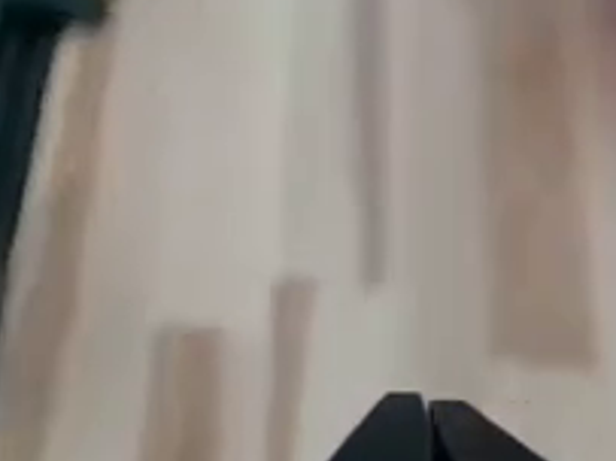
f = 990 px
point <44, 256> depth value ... 15 in
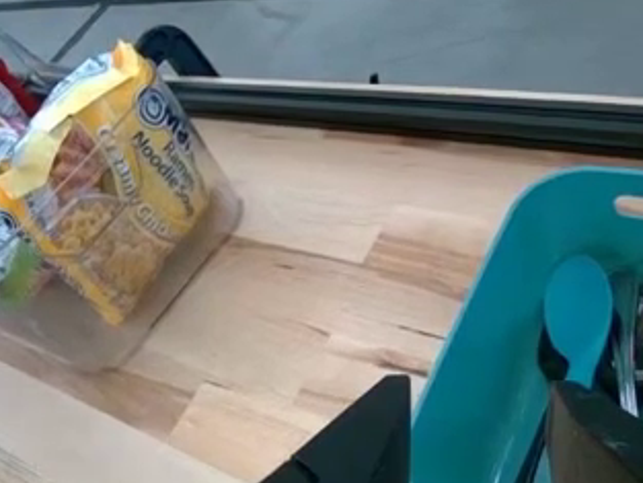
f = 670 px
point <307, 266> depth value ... 16 in
